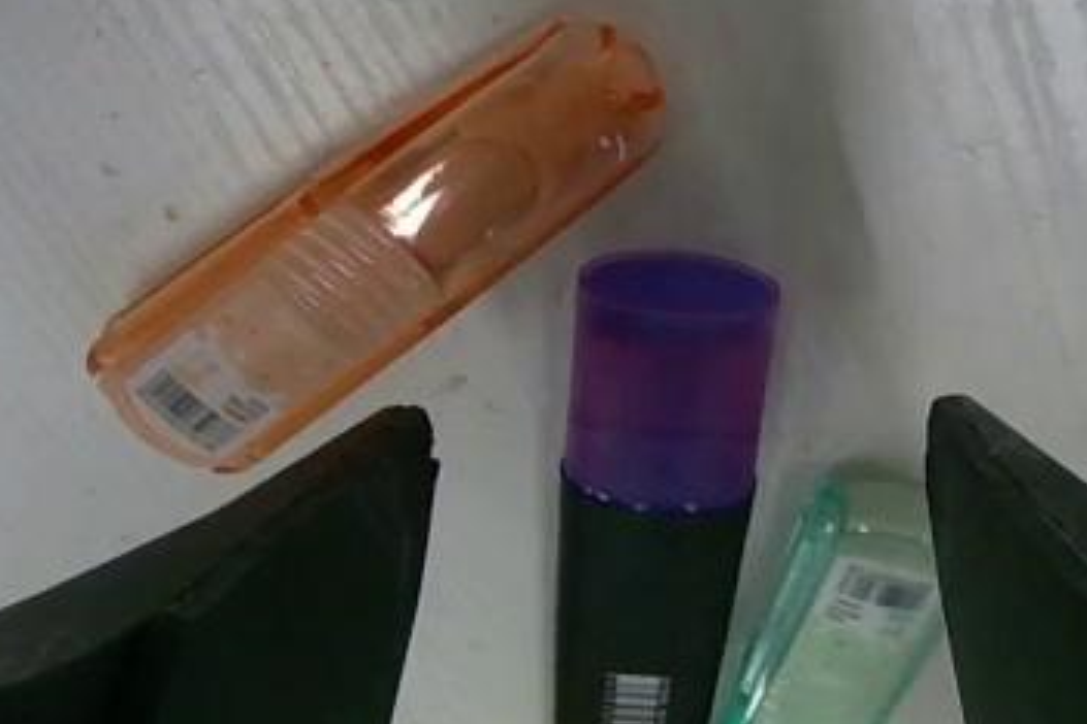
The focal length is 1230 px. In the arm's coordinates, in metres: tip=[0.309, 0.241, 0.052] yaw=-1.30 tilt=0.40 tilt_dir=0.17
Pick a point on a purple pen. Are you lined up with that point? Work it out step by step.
Purple pen: at (658, 586)
Spot straight below the gripper: (678, 391)
Gap right in the picture ≈ -0.003 m
Gap up in the picture ≈ -0.034 m
Picture right, in the arm's axes = (cos(yaw), sin(yaw)) = (cos(-1.30), sin(-1.30)) = (0.267, -0.964)
Picture up, in the arm's axes = (-sin(yaw), cos(yaw)) = (0.964, 0.267)
Move = gap right × picture right + gap up × picture up = -0.003 × (0.267, -0.964) + (-0.034) × (0.964, 0.267) = (-0.034, -0.006) m
Target = tip + move = (0.309, 0.241) + (-0.034, -0.006) = (0.275, 0.235) m
Distance to move = √((-0.034)² + (-0.006)²) = 0.035 m
Lined up (within 0.02 m)? 0.035 ≥ 0.02, so no
